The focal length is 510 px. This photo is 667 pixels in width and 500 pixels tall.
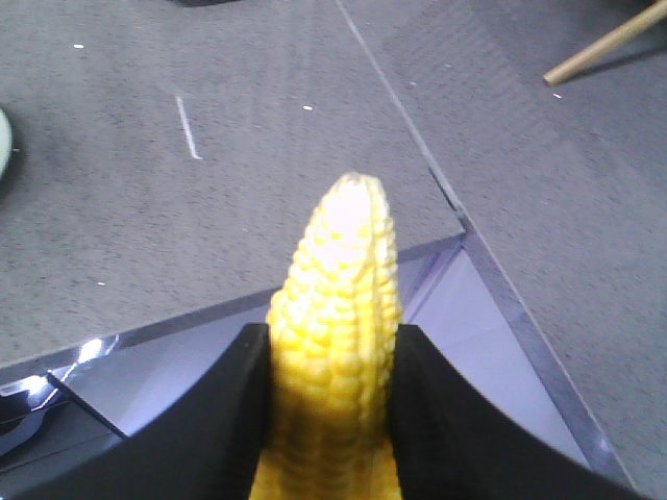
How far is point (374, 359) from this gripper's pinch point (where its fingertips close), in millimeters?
18

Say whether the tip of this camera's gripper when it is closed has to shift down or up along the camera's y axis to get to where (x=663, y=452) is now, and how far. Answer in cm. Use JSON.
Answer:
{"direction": "down", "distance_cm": 14.7}

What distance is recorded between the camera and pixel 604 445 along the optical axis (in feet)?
1.42

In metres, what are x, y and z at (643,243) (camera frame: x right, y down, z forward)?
(0.321, 0.009, 0.534)

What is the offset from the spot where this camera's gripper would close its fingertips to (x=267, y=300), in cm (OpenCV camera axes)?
(-6.0, 3.1, 35.7)

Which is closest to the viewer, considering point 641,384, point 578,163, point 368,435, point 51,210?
point 368,435

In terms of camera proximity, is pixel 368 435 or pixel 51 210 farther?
pixel 51 210

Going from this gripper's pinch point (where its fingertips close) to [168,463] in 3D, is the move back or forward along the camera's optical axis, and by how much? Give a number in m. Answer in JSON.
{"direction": "back", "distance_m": 0.055}

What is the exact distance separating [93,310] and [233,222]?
147 mm

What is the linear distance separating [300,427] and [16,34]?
693 mm

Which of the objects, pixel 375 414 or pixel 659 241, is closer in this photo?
pixel 375 414

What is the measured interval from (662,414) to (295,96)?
0.48m

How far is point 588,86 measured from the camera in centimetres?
66.1

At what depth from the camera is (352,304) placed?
10.4cm

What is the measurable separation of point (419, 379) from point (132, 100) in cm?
57.3

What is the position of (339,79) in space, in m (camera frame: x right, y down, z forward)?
(0.009, -0.190, 0.631)

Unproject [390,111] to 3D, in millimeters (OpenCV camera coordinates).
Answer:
(69, -145, 608)

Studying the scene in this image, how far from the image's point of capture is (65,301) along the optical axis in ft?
1.48

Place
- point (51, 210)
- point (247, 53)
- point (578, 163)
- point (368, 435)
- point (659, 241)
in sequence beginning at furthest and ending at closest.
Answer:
point (247, 53)
point (578, 163)
point (659, 241)
point (51, 210)
point (368, 435)

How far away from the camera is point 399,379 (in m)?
0.09

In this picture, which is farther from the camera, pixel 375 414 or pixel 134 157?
pixel 134 157

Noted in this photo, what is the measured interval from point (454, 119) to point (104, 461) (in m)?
0.60

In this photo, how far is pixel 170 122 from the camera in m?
0.57

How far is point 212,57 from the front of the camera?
0.63m

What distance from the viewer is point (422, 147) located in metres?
0.58

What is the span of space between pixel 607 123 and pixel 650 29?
0.719ft

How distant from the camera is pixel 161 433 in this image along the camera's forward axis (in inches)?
2.86
